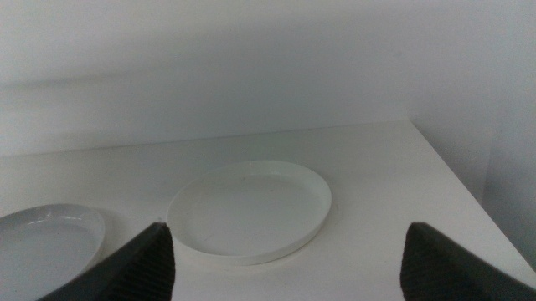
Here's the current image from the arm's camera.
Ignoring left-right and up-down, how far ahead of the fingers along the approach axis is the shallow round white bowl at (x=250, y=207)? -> 299 millimetres
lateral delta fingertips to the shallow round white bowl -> left: 26 millimetres
